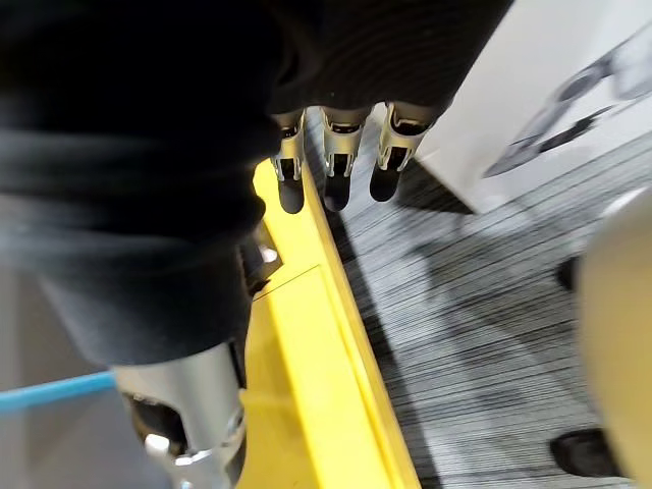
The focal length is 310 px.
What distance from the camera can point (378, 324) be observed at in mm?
663

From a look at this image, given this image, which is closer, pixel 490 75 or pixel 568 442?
pixel 490 75

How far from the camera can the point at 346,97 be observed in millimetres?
66

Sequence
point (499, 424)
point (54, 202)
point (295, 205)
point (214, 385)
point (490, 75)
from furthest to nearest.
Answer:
1. point (499, 424)
2. point (490, 75)
3. point (295, 205)
4. point (214, 385)
5. point (54, 202)

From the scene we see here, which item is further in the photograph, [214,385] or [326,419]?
[326,419]

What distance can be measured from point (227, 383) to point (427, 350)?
59.8cm

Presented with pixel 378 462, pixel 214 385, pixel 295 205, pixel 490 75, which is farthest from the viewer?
pixel 378 462

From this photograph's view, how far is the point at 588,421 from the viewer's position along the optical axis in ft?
1.478

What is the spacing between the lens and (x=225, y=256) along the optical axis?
62 millimetres

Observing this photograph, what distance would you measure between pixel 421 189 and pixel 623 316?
18.96 inches

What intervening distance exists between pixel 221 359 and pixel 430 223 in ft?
1.929

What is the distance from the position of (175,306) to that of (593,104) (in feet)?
1.340

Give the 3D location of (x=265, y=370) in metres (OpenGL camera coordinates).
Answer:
(-0.090, -0.200, -0.549)

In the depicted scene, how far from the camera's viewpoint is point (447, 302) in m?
0.577

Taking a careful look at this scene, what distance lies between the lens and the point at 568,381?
18.37 inches

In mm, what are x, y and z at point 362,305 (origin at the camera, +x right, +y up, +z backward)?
(103, -105, -685)

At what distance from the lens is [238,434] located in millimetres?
84

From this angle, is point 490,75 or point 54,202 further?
point 490,75

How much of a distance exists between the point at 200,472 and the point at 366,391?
418mm

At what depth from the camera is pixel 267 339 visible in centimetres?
54.8

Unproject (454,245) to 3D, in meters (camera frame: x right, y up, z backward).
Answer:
(0.259, 0.025, -0.569)

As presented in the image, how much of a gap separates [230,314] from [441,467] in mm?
695

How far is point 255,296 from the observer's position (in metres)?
0.570
